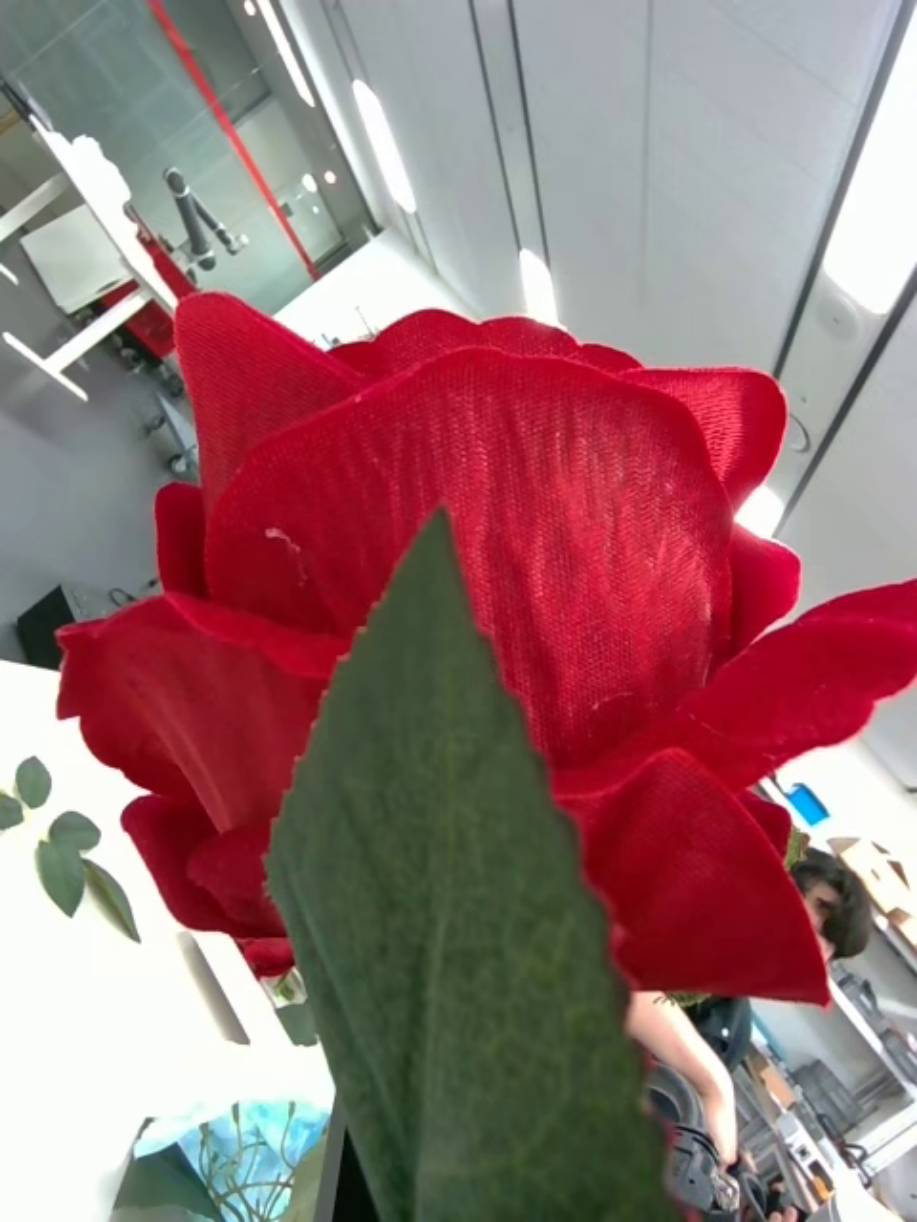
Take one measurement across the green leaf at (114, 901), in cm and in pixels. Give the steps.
Physical size ≈ 6.8 cm
Edge pixels: (85, 859), (138, 934)
Apparent size = √((138 − 85)² + (934 − 859)²) = 92 px
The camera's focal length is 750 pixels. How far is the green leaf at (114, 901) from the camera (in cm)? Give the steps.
Depth = focal length × physical size ÷ apparent size = 750 × 6.8 ÷ 92 = 55.4 cm
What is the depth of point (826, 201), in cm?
257.5
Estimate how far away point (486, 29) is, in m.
3.668
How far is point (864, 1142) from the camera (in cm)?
404.4
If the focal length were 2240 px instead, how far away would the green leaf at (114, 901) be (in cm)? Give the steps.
Depth = focal length × physical size ÷ apparent size = 2240 × 6.8 ÷ 92 = 165.6 cm
